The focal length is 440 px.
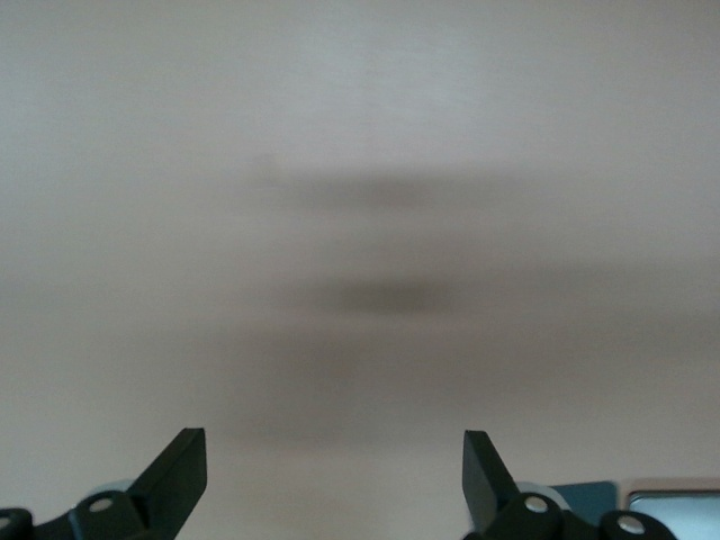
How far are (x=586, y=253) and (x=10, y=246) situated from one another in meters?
0.56

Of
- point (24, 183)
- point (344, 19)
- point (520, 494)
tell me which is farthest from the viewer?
point (24, 183)

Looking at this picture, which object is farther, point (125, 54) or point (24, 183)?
point (24, 183)

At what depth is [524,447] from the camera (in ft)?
1.53

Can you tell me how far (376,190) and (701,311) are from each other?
0.33 metres

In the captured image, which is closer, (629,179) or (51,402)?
(629,179)

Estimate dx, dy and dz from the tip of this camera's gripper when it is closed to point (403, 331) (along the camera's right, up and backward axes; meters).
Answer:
(0.050, 0.006, -0.269)

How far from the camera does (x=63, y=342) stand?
460 millimetres

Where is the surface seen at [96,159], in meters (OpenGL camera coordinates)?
(-0.246, 0.106, -0.397)

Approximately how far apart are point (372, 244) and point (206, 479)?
280 millimetres

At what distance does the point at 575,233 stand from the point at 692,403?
225 mm

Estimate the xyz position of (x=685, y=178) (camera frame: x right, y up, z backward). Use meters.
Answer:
(0.277, 0.083, -0.371)

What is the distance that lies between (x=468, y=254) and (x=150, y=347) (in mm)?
339

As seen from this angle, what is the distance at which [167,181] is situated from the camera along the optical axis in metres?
0.40

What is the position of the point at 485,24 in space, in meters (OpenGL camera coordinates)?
(0.097, 0.199, -0.343)

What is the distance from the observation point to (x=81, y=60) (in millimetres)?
370

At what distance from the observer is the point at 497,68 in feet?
1.16

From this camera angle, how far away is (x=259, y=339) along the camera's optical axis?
445mm

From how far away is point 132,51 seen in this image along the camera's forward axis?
1.200ft

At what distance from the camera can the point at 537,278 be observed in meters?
0.41

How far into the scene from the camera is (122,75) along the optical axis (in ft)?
1.22

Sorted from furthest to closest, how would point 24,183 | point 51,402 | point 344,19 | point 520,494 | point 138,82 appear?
point 51,402 → point 24,183 → point 138,82 → point 344,19 → point 520,494

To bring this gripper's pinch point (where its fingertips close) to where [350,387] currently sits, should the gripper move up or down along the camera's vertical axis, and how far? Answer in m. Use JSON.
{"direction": "down", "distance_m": 0.056}

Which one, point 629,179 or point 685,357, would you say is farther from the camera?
point 685,357

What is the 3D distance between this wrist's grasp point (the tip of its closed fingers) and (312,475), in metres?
0.37

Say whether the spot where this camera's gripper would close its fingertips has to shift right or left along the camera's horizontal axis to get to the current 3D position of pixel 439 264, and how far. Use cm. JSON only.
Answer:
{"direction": "right", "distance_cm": 8.1}

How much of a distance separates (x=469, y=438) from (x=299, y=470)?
0.41m
